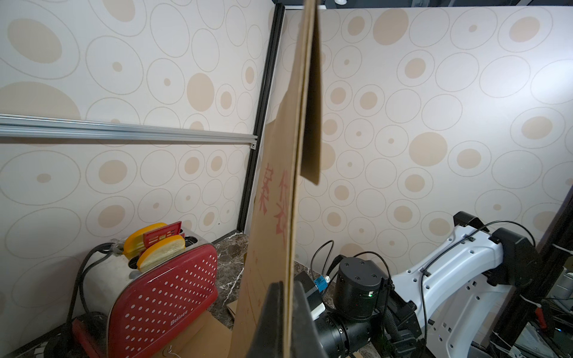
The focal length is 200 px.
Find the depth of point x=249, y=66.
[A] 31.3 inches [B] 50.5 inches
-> A
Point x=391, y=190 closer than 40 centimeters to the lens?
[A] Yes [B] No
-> B
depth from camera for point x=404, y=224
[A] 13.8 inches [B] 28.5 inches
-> B
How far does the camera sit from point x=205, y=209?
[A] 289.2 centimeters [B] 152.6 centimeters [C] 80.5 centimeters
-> C
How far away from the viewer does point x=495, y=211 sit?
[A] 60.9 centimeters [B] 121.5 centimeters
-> A
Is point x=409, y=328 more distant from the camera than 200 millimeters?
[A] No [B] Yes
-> B
